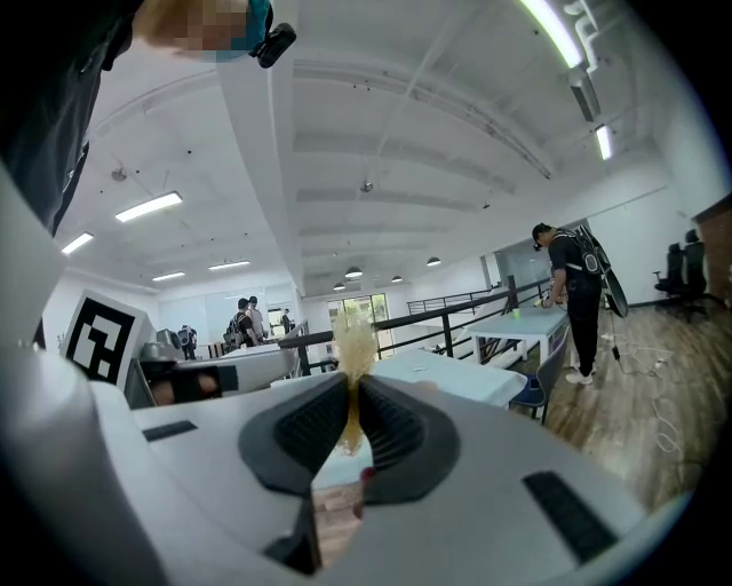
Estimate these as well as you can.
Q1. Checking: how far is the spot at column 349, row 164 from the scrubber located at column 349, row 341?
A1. 10.9 feet

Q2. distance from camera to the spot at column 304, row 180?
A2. 9.1 feet

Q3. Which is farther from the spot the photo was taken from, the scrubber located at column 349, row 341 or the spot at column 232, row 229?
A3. The spot at column 232, row 229

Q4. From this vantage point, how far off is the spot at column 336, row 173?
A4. 9.0 feet

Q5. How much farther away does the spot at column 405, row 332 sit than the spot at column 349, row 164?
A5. 14.1 feet

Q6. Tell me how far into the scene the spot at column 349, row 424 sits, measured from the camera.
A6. 0.3 feet

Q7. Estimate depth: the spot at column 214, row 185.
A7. 7.4 feet

